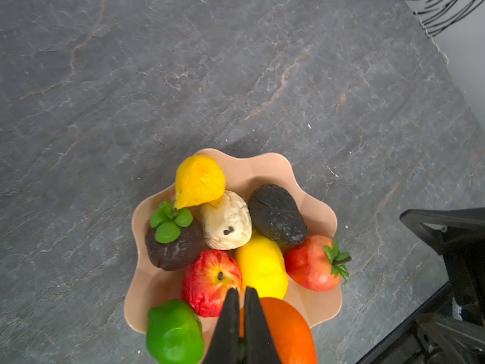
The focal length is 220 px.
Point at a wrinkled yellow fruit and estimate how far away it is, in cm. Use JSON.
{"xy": [200, 178], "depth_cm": 22.1}
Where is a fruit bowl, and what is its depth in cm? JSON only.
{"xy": [156, 284], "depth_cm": 24.8}
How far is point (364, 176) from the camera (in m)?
0.37
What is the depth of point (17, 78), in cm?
30.3
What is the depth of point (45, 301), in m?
0.26
